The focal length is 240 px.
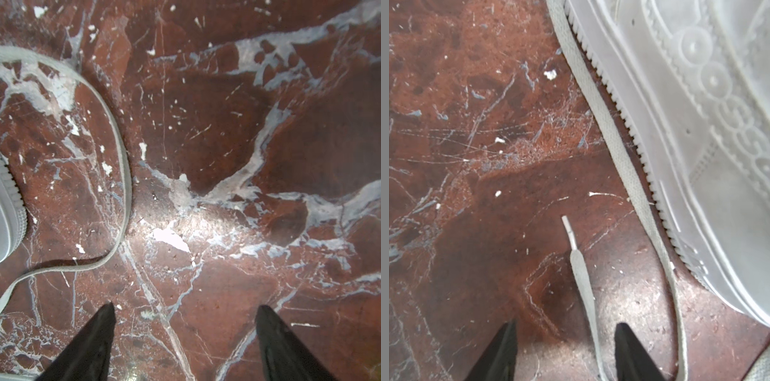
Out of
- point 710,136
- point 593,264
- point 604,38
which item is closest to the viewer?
point 710,136

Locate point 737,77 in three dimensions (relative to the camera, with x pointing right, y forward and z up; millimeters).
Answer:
(40, 66, 27)

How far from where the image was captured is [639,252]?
0.132 meters

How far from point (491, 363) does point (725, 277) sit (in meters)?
0.091

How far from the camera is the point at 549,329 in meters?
0.125

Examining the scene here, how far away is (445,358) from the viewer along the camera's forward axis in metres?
0.118

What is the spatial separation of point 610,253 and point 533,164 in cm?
6.0

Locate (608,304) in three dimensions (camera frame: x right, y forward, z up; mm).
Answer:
(15, 129, -56)

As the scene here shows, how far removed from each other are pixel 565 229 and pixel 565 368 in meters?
0.067

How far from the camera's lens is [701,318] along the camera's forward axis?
135mm

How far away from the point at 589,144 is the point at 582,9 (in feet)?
0.188

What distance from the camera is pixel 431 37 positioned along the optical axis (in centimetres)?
12.5

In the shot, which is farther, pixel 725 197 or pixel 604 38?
pixel 604 38

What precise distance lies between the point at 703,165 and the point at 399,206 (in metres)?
0.138

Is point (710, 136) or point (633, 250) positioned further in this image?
point (633, 250)

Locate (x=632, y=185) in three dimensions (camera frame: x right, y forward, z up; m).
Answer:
(0.028, 0.132, 0.002)

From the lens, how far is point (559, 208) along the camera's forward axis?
0.128m

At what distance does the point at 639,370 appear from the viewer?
0.068 m

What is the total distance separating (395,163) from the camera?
0.120 metres

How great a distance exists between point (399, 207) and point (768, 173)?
0.150 metres

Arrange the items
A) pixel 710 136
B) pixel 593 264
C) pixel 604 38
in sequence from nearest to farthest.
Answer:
pixel 710 136 → pixel 604 38 → pixel 593 264

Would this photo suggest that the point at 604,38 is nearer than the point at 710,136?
No

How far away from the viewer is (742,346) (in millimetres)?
136
